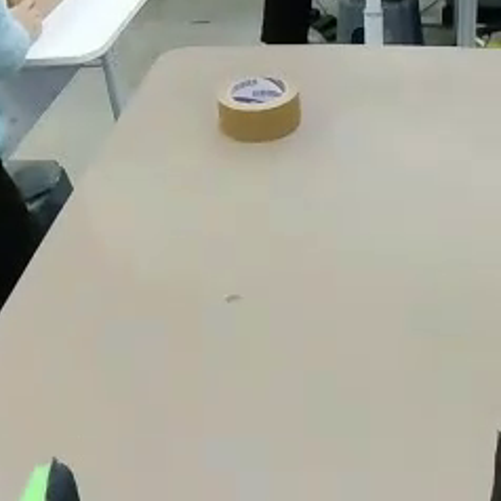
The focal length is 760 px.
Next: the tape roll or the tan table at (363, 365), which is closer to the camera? tan table
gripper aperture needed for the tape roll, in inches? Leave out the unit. 4.1
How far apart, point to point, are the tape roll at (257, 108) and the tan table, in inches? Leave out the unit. 16.2
